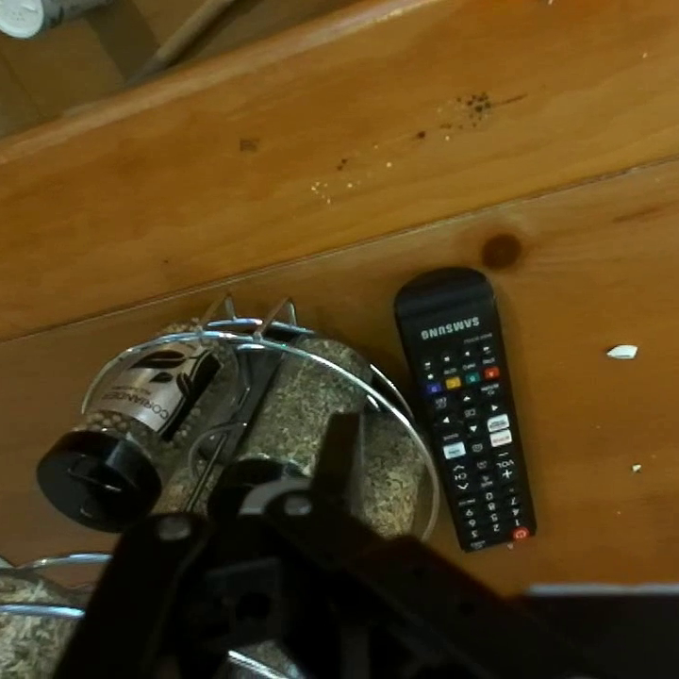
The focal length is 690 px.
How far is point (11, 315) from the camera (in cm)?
36.1
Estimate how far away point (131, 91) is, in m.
0.282
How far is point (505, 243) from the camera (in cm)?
29.6
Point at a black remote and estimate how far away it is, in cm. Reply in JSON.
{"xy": [467, 410], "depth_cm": 32.4}
